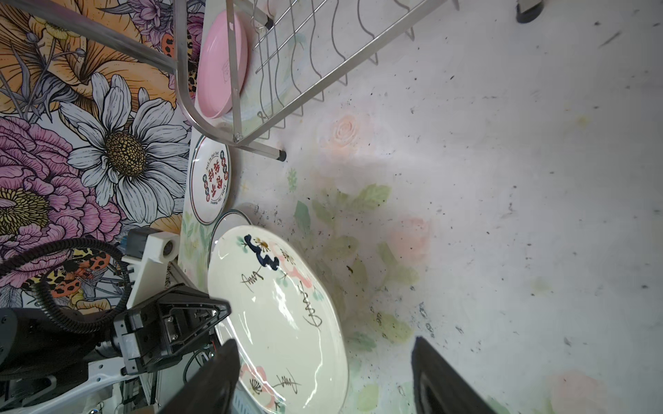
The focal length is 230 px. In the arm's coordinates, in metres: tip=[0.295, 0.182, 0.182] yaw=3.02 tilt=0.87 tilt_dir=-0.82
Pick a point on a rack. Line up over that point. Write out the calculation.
Rack: at (309, 15)
Where the gripper would land: (441, 282)
Error right in the picture ≈ -0.172 m
Error up in the picture ≈ 0.348 m
Picture right, in the arm's axes = (cos(yaw), sin(yaw)) = (cos(3.02), sin(3.02)) = (-0.993, 0.121)
Picture up, in the arm's axes = (-sin(yaw), cos(yaw)) = (-0.121, -0.993)
Move = error right · picture right + error up · picture up = -0.172 · (-0.993, 0.121) + 0.348 · (-0.121, -0.993) = (0.129, -0.366) m
Target = tip + move = (0.295, 0.182) + (0.129, -0.366) = (0.424, -0.184) m
Length of the move = √(0.129² + (-0.366)²) = 0.388 m
Lined up before moving (within 0.02 m)? 0.388 ≥ 0.02, so no
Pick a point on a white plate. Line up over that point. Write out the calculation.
White plate: at (281, 322)
Where the gripper would land: (441, 282)
Error right in the picture ≈ -0.128 m
Error up in the picture ≈ -0.042 m
Picture right, in the arm's axes = (cos(yaw), sin(yaw)) = (cos(3.02), sin(3.02)) = (-0.993, 0.121)
Picture up, in the arm's axes = (-sin(yaw), cos(yaw)) = (-0.121, -0.993)
Move = error right · picture right + error up · picture up = -0.128 · (-0.993, 0.121) + (-0.042) · (-0.121, -0.993) = (0.132, 0.026) m
Target = tip + move = (0.295, 0.182) + (0.132, 0.026) = (0.427, 0.208) m
Length of the move = √(0.132² + 0.026²) = 0.135 m
Lined up before moving (within 0.02 m)? 0.135 ≥ 0.02, so no
